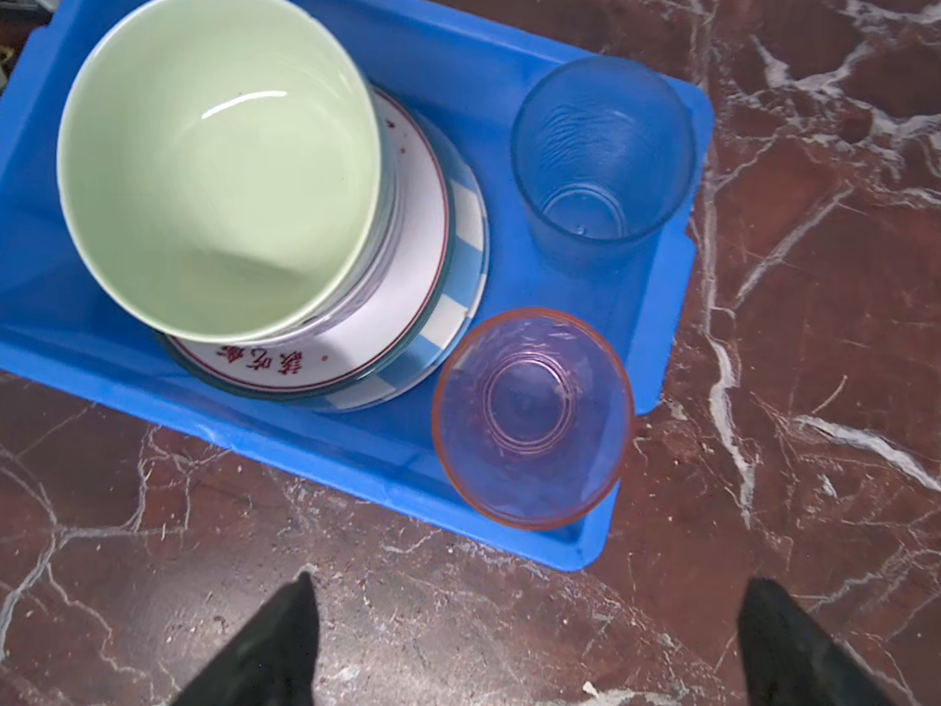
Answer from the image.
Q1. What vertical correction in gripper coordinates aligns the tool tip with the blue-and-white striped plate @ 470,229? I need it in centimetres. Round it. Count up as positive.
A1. -5

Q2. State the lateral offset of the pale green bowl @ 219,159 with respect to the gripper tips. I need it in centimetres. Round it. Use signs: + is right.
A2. -17

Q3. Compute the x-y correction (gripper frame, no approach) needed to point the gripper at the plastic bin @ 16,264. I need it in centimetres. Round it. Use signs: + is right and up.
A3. (-28, -5)

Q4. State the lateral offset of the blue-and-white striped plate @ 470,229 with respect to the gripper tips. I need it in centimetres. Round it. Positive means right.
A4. -3

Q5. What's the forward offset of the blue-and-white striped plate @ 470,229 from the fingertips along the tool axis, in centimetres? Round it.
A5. 29

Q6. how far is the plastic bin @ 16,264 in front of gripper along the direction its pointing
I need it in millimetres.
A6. 232

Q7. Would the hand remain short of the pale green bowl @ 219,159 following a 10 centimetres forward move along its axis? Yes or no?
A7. Yes

